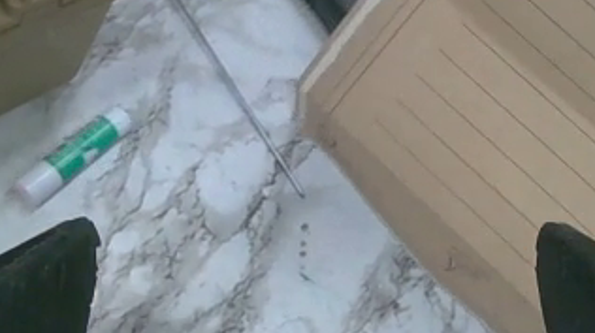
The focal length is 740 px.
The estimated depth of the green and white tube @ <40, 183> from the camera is 446 mm.
